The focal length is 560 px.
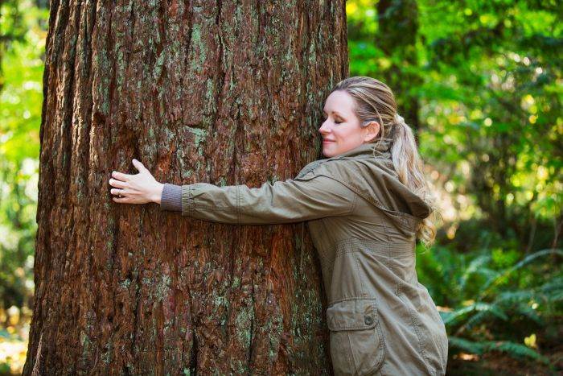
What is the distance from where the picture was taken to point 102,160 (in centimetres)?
256

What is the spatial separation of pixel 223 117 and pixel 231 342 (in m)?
1.02

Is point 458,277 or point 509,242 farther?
point 509,242

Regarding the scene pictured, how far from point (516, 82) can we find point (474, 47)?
2.82 ft

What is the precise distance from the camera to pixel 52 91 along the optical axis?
288cm

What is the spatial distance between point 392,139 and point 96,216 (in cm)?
151

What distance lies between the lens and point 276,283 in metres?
2.62

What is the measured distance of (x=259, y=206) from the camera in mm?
2438

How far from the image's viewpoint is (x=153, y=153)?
2.52 metres

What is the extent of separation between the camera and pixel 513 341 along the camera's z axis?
18.4 feet

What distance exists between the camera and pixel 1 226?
11.6 m

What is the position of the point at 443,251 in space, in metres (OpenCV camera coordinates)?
(2.58, 1.01, 8.86)

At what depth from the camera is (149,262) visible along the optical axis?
2.50m

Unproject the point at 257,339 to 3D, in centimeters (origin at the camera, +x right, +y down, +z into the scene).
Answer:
(-11, 69, 256)

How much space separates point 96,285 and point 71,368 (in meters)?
0.41

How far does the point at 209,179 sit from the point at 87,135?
619mm

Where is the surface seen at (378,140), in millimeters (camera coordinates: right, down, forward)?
(503, -246, 2893)

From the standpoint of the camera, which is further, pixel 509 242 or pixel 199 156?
pixel 509 242

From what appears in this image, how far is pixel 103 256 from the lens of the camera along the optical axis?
2539 mm

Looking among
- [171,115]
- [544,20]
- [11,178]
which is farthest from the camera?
[11,178]

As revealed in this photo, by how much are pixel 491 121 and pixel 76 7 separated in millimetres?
7552

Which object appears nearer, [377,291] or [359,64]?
[377,291]

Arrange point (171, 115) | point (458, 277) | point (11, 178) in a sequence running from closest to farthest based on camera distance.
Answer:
point (171, 115) < point (458, 277) < point (11, 178)
